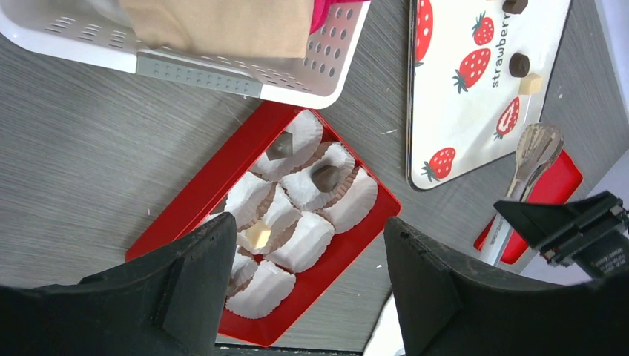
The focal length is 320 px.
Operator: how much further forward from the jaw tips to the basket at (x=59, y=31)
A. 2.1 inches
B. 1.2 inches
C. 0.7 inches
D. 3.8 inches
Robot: D
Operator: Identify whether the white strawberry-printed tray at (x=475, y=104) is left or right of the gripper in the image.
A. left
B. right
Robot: B
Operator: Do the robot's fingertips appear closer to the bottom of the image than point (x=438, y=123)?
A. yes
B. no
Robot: A
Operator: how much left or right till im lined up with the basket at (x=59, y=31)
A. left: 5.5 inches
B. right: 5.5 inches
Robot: A
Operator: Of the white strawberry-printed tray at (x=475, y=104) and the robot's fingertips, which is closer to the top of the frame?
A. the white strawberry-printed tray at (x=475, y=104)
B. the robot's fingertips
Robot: A
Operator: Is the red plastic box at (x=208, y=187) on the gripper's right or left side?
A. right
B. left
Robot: B
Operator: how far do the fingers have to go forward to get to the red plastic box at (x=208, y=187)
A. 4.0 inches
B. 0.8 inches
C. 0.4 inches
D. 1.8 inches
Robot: A
